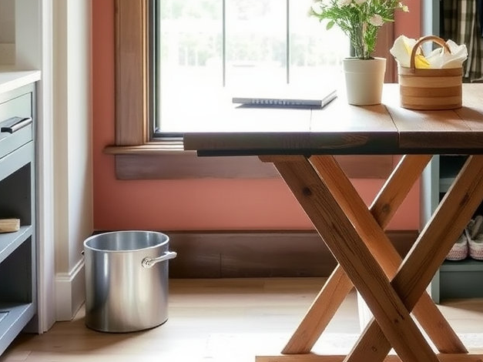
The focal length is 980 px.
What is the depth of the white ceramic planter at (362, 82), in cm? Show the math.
Opposite edges: (364, 58), (364, 106)
Physical span ≈ 13.1 cm
Apparent span = 106 - 58 = 48 px
Depth = focal length · physical span / apparent span = 980 · 13.1 / 48 = 267.5 cm
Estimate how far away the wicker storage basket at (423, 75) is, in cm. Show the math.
Opposite edges: (430, 35), (430, 111)
Physical span ≈ 19.9 cm
Apparent span = 111 - 35 = 76 px
Depth = focal length · physical span / apparent span = 980 · 19.9 / 76 = 256.6 cm
